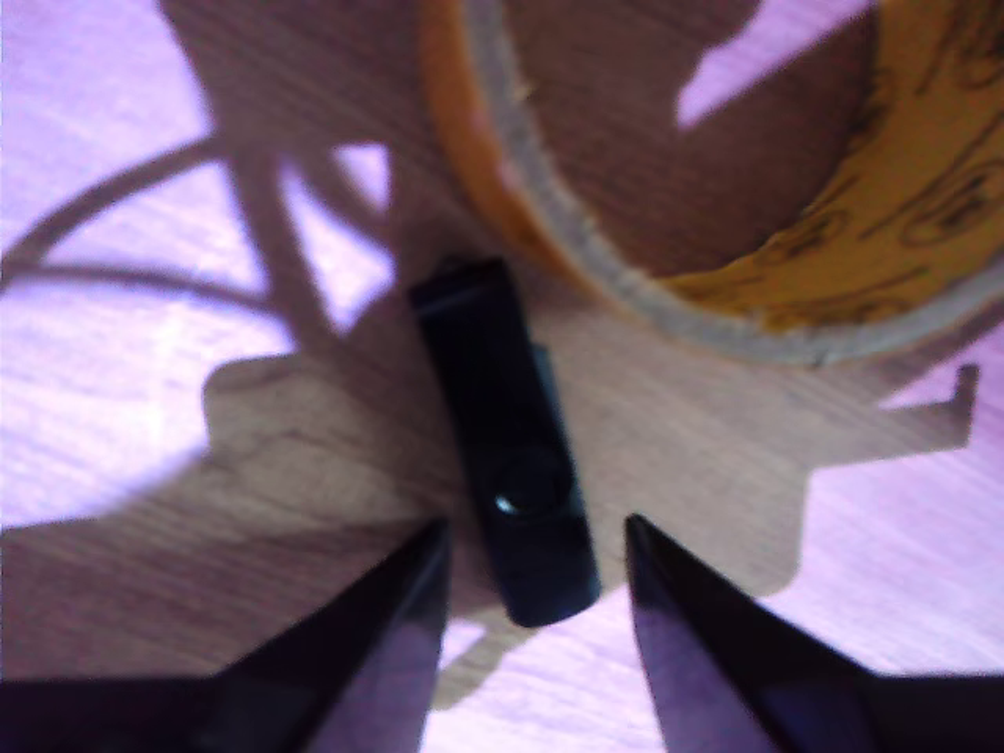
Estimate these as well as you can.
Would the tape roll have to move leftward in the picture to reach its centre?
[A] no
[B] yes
B
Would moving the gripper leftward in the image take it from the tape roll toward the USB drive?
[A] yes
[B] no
A
